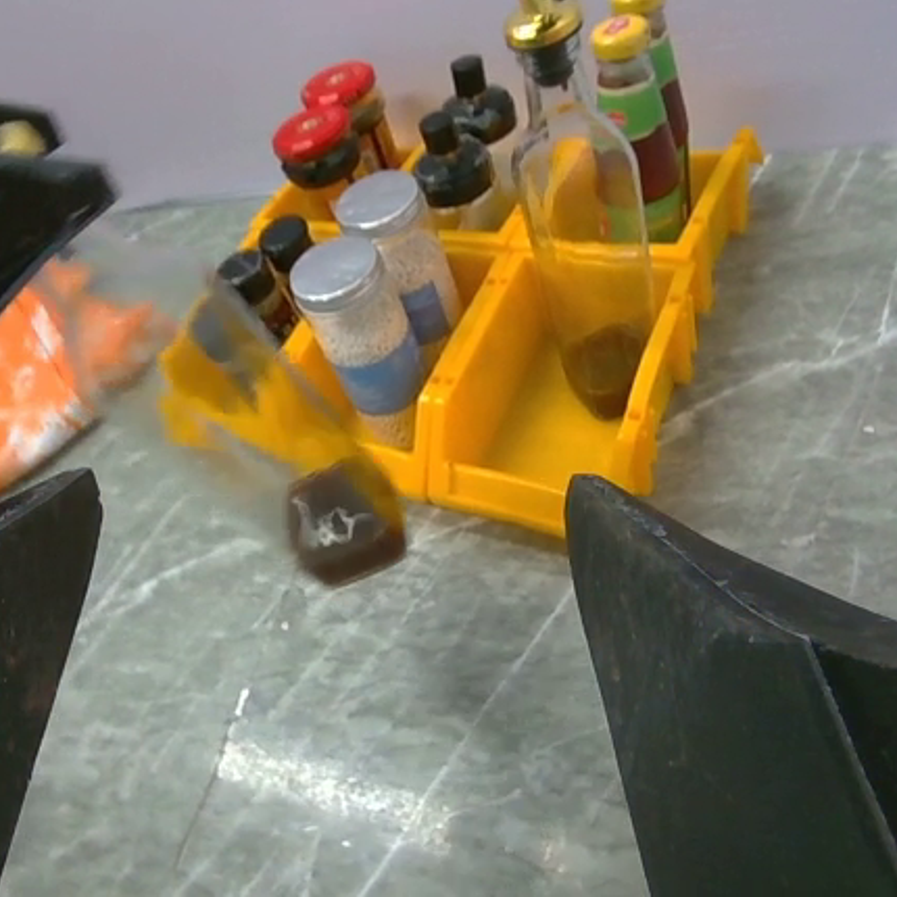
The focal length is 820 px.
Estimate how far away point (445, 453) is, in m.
0.501
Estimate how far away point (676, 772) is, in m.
0.097
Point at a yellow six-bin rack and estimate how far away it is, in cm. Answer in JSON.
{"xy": [503, 437], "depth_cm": 55.5}
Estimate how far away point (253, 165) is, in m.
0.874
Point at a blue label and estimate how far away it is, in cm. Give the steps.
Pixel: (384, 386)
Edges: (350, 396), (420, 364)
Size in the image = √((420 − 350)² + (396 − 364)²) = 77 px
Physical size ≈ 5.1 cm
Distance from the camera = focal length × physical size / size in the image = 820 × 5.1 / 77 = 54.3 cm
